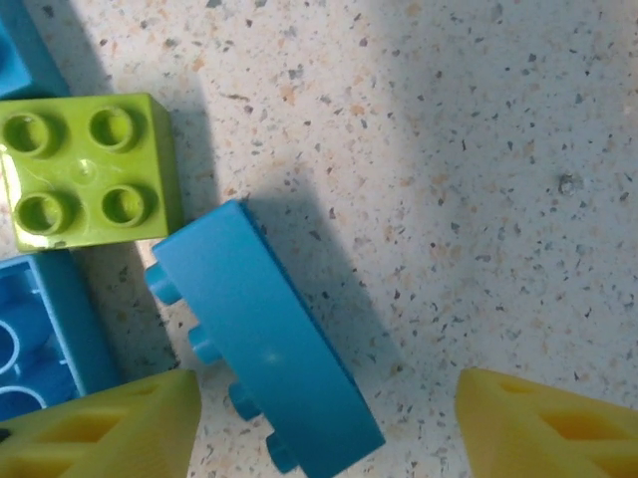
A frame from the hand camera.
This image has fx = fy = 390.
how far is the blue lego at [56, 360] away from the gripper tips roughly 64 millimeters
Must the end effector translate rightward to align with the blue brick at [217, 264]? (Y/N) N
